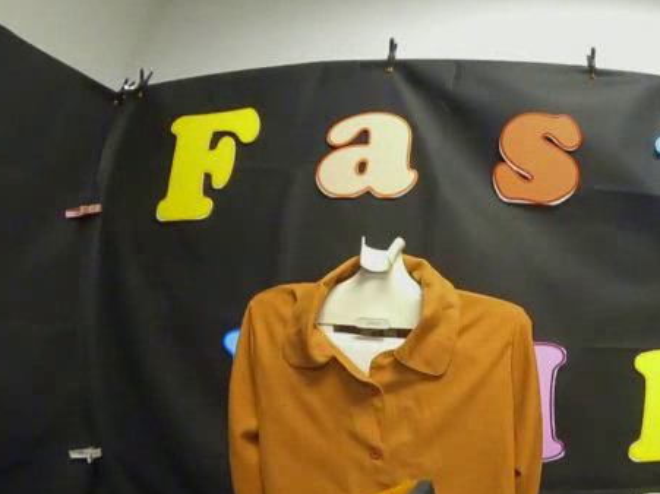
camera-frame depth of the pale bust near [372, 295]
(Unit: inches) 25.8 inches
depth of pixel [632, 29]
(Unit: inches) 39.5 inches
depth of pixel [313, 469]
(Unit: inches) 24.0 inches
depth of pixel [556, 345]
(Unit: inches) 35.7 inches
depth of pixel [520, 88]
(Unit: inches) 40.8 inches
